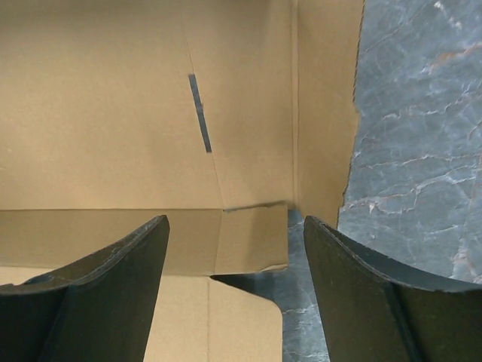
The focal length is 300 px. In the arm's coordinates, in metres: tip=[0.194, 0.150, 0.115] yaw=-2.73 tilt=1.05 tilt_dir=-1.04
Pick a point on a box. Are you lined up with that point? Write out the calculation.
Box: pixel (205, 113)
Spot straight below the gripper: (260, 226)
Error right in the image ≈ -0.029 m
Error up in the image ≈ 0.076 m
Image right, in the arm's axes = (cos(yaw), sin(yaw)) = (cos(-2.73), sin(-2.73)) = (-0.916, -0.400)
Image up, in the arm's axes = (-sin(yaw), cos(yaw)) = (0.400, -0.916)
Move = error right · image right + error up · image up = -0.029 · (-0.916, -0.400) + 0.076 · (0.400, -0.916) = (0.057, -0.058) m
Goal = tip + move = (0.194, 0.150) + (0.057, -0.058) = (0.251, 0.092) m
Length of the move = √(0.057² + (-0.058)²) = 0.081 m
Lined up (within 0.02 m)? 0.081 ≥ 0.02, so no
